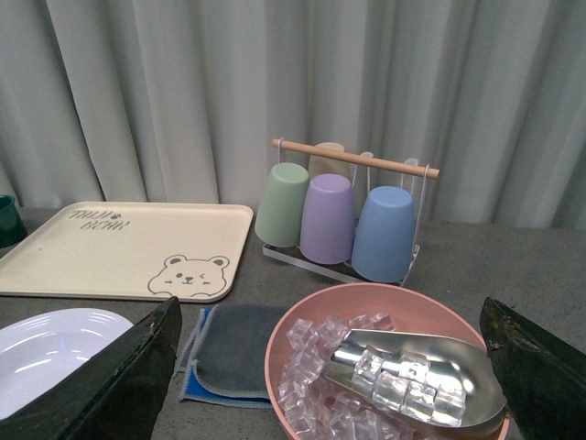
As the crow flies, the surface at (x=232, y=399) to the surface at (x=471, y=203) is 0.57 metres.
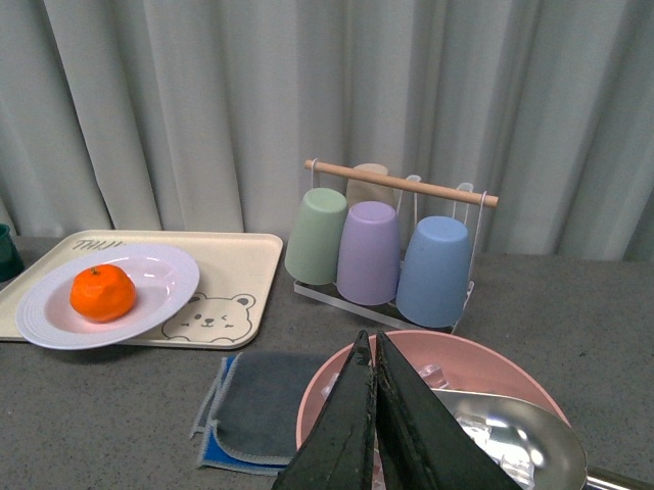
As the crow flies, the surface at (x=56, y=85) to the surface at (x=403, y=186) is 0.52 metres.
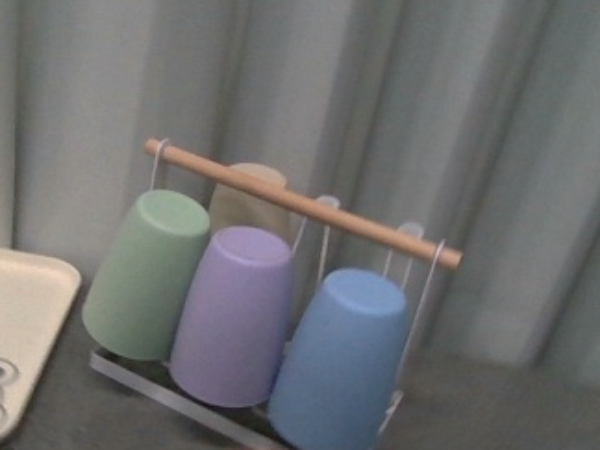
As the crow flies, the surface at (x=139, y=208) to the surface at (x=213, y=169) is 0.08 metres.
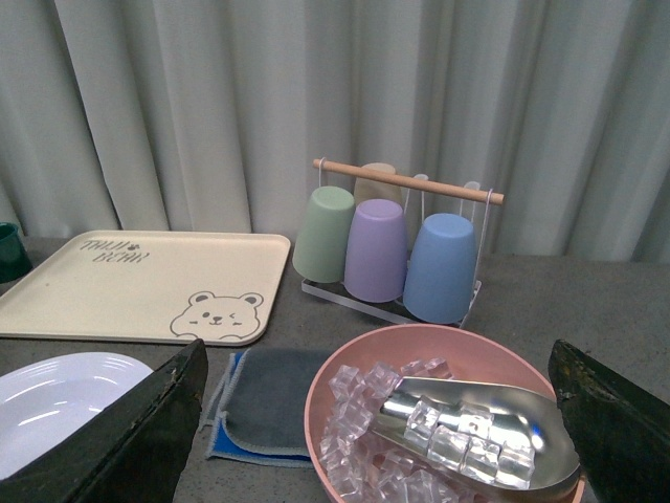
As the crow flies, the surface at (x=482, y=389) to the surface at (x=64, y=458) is 0.32 metres.
